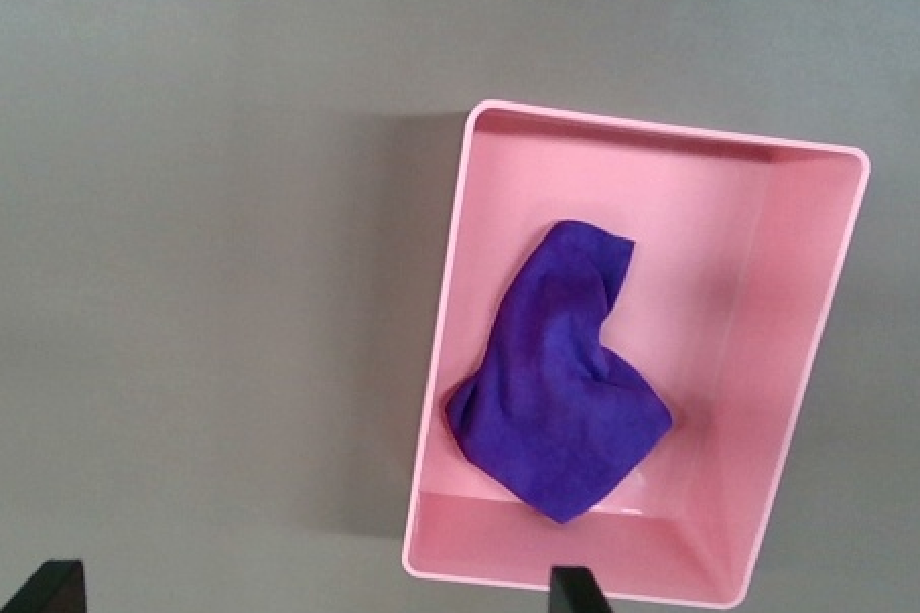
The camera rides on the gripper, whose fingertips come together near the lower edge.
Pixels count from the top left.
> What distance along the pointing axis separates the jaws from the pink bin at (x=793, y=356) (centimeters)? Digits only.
34.0
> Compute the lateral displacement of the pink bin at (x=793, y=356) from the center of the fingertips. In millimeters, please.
282 right
